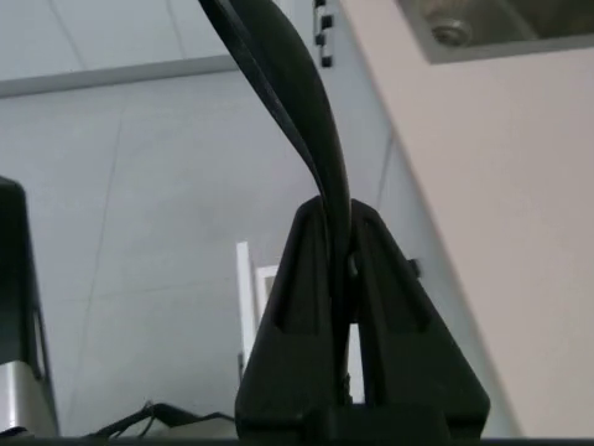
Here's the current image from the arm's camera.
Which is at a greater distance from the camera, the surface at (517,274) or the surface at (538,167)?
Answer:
surface at (538,167)
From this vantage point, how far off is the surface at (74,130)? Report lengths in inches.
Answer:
63.8
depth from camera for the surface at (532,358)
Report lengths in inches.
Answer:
10.4
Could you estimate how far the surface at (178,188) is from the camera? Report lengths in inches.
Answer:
55.5
